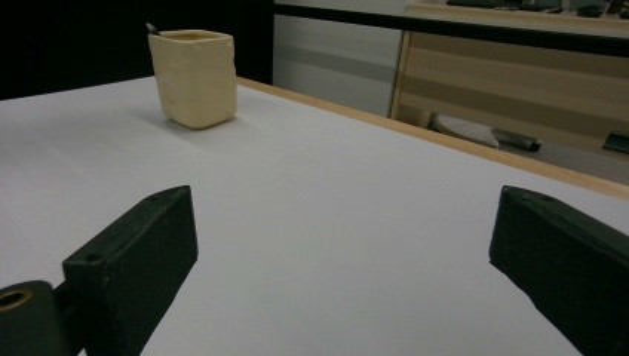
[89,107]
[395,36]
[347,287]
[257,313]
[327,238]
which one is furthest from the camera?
[395,36]

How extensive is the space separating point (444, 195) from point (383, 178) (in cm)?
6.1

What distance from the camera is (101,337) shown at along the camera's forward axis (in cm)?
6.2

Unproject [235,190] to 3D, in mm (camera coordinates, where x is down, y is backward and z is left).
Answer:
(12, -303, 74)

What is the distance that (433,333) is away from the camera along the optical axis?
18.5 centimetres

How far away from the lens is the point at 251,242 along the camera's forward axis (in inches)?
9.58

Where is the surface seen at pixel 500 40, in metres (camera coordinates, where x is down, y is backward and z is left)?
(-0.403, -0.941, -0.550)

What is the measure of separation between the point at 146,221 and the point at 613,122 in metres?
1.513

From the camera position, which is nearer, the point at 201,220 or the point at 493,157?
the point at 201,220

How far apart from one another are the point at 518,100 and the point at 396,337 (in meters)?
1.380

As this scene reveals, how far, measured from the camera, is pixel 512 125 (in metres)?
1.317

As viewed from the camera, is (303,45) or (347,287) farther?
(303,45)

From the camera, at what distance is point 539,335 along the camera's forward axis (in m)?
0.187

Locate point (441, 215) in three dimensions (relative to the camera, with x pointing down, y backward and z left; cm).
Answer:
(3.4, -28.4, -11.3)

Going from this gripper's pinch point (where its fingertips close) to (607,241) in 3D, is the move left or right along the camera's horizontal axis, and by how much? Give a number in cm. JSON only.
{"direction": "right", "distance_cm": 4.5}

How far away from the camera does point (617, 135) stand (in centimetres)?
112.2

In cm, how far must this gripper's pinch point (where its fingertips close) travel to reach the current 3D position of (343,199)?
18.8

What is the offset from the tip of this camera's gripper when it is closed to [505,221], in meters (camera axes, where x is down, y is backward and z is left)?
(0.004, 0.034, -0.038)

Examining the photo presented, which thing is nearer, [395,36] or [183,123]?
[183,123]

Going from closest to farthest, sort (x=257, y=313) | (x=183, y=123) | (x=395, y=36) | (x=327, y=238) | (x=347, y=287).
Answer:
(x=257, y=313) < (x=347, y=287) < (x=327, y=238) < (x=183, y=123) < (x=395, y=36)

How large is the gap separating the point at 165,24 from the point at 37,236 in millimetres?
1077

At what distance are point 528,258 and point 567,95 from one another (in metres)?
1.430

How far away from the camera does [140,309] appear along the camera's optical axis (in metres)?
0.069

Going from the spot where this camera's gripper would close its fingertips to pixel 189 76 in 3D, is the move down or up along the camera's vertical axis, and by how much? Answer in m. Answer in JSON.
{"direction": "up", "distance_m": 0.125}

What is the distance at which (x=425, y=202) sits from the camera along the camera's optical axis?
0.988 feet

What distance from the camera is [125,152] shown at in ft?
1.170

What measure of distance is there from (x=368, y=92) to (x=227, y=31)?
71.7 centimetres
